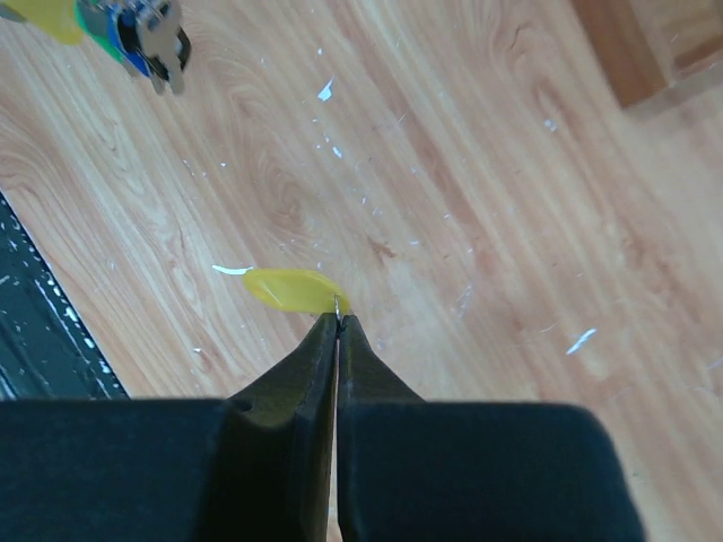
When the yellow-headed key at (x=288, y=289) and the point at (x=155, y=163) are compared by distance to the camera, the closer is the yellow-headed key at (x=288, y=289).
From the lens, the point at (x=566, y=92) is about 31 centimetres away.
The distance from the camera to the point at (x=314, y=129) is 30 centimetres.
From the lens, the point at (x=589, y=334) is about 32 centimetres away.
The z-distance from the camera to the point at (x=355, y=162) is 31 centimetres.
